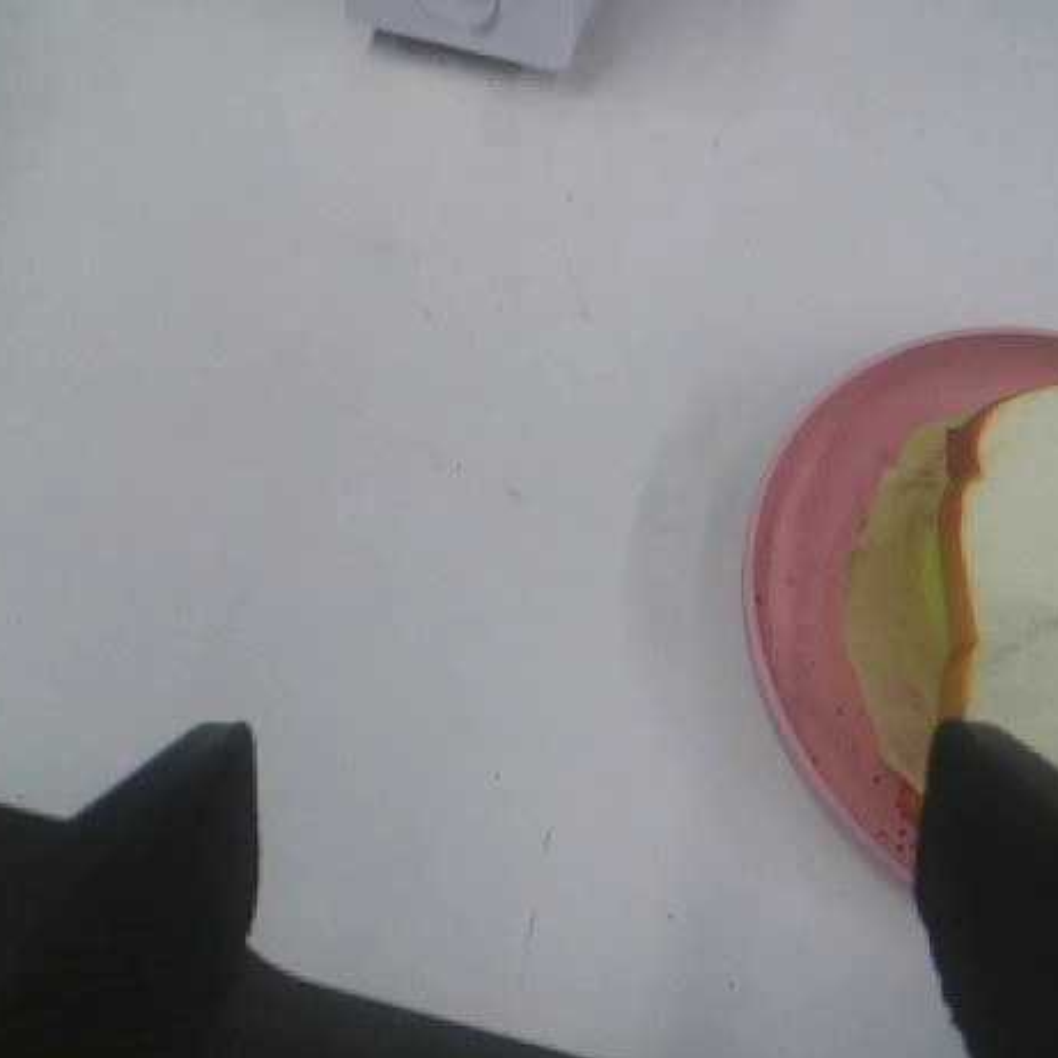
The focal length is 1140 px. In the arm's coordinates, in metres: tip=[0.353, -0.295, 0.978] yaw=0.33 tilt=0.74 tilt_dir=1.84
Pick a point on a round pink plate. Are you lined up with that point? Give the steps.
Round pink plate: at (841, 446)
Spot straight below the gripper: (525, 905)
Offset right in the image ~ 0.107 m
Offset up in the image ~ 0.152 m
Image right, in the arm's axes = (cos(yaw), sin(yaw)) = (cos(0.33), sin(0.33)) = (0.946, 0.324)
Image up, in the arm's axes = (-sin(yaw), cos(yaw)) = (-0.324, 0.946)
Move = offset right * image right + offset up * image up = 0.107 * (0.946, 0.324) + 0.152 * (-0.324, 0.946) = (0.052, 0.178) m
Goal = tip + move = (0.353, -0.295) + (0.052, 0.178) = (0.405, -0.117) m
Length of the move = sqrt(0.052**2 + 0.178**2) = 0.185 m
Lined up (within 0.02 m)? 0.185 >= 0.02, so no
